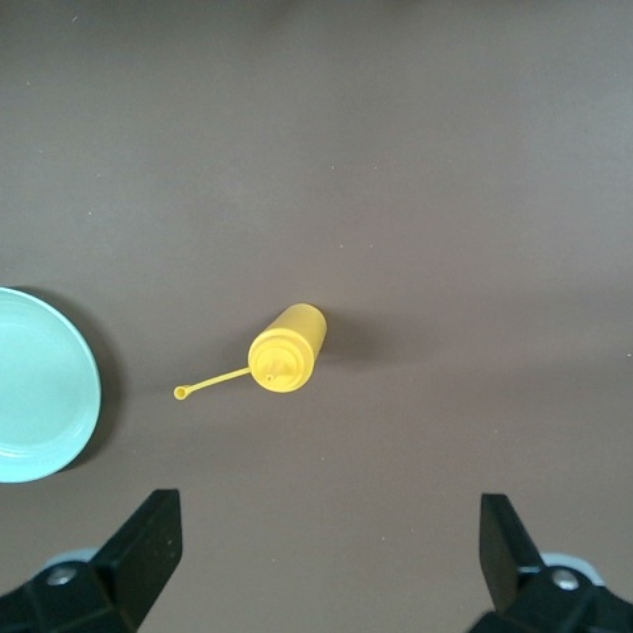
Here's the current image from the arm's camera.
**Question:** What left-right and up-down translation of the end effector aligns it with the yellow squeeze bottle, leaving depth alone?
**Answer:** The in-plane displacement between the gripper axis and the yellow squeeze bottle amounts to 0.046 metres to the left and 0.015 metres up.

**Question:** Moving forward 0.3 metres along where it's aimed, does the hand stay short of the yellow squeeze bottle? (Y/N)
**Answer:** N

